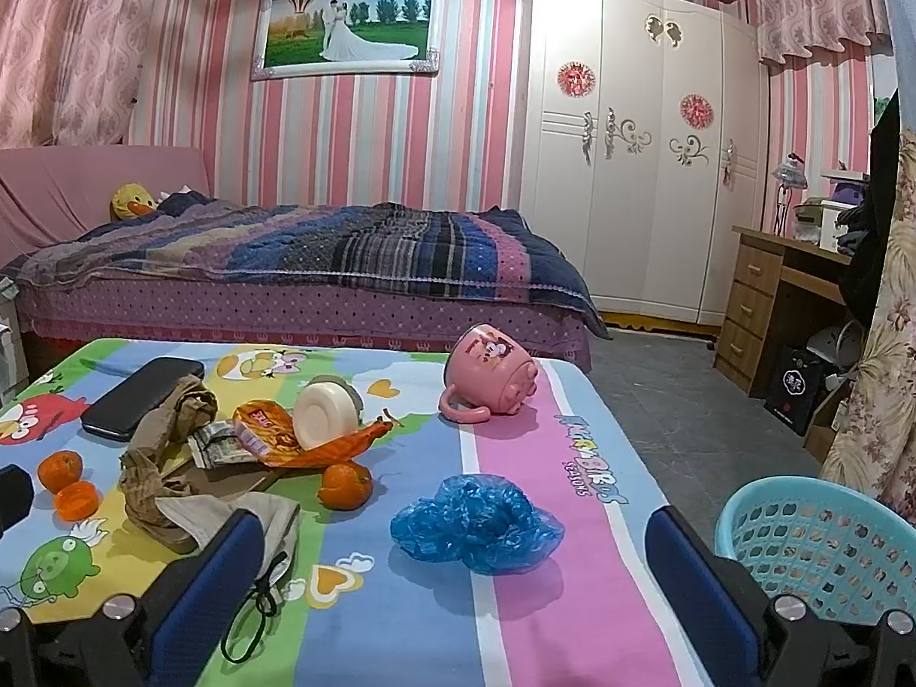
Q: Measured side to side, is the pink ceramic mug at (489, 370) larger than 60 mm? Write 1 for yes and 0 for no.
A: 1
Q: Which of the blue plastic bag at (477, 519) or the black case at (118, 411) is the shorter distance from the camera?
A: the blue plastic bag
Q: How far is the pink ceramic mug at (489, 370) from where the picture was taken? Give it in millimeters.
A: 435 mm
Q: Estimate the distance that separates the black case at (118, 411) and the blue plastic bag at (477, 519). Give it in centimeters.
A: 36.7 cm
